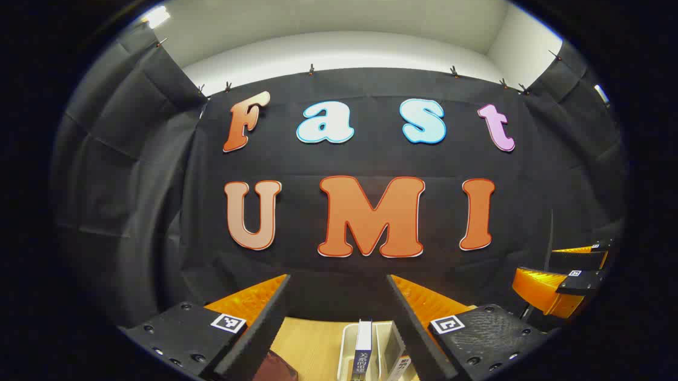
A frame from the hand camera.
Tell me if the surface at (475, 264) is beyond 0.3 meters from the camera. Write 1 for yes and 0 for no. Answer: 1
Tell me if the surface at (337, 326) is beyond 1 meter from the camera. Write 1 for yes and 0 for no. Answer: 0
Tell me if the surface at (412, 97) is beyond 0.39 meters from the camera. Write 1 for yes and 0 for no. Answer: 1
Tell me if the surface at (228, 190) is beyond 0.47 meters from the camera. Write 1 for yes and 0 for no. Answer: 1
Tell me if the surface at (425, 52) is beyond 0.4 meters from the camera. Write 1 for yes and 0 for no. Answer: 1
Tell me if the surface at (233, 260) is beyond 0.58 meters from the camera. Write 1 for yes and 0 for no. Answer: 1
